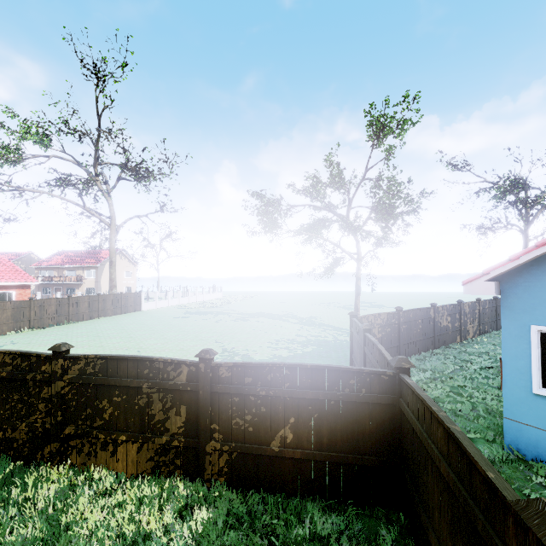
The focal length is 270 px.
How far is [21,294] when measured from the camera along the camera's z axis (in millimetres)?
26812

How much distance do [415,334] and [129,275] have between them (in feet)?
180

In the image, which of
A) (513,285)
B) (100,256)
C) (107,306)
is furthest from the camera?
(100,256)

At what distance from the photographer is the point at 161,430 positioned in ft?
16.8

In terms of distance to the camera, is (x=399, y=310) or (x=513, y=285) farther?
(x=399, y=310)

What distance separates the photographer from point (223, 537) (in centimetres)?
406

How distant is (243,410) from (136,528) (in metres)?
2.20

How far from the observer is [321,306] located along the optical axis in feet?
135

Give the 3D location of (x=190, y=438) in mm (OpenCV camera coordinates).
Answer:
(-1517, 3058, 5031)

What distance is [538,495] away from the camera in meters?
4.78

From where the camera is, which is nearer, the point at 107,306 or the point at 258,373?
the point at 258,373

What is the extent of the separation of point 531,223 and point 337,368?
3451 centimetres

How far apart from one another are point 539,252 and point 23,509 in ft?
33.9

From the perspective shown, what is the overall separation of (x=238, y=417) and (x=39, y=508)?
3390mm

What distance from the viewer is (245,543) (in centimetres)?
388

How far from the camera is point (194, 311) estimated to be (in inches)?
1326

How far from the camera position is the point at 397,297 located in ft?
203

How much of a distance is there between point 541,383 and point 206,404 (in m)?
6.74

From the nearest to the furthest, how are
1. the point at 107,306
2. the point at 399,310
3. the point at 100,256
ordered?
the point at 399,310, the point at 107,306, the point at 100,256

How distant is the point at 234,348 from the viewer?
15367 mm

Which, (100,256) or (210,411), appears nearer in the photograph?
(210,411)

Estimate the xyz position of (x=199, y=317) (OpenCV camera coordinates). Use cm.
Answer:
(-754, 458, 2789)

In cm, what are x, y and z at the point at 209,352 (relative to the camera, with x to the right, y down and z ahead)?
(-115, 144, 493)
